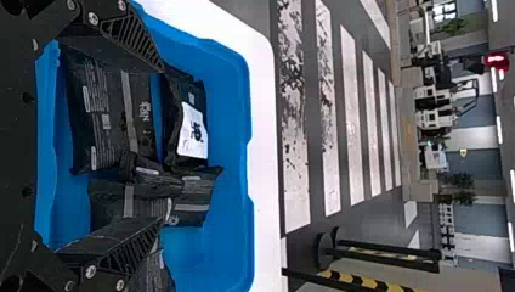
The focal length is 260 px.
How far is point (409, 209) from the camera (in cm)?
640.3
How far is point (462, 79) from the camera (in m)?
8.271
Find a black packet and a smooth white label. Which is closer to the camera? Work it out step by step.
Black packet: pixel (108, 91), depth ≈ 26.2 cm
Smooth white label: pixel (192, 147), depth ≈ 32.4 cm
Comparison: 26.2 < 32.4
Answer: black packet
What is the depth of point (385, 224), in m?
4.336
